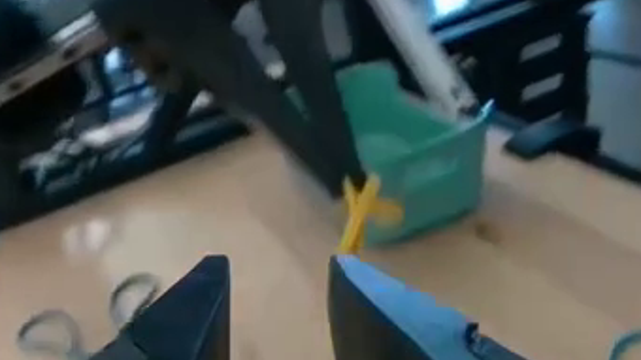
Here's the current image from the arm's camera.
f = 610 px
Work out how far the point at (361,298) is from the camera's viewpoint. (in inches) 3.6 in
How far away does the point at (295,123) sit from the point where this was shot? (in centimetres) 16.0 cm
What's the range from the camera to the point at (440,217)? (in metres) 0.366 m
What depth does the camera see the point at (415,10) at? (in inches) 21.7 in
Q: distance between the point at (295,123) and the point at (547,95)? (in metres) 0.569 m
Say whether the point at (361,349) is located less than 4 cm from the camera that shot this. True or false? false
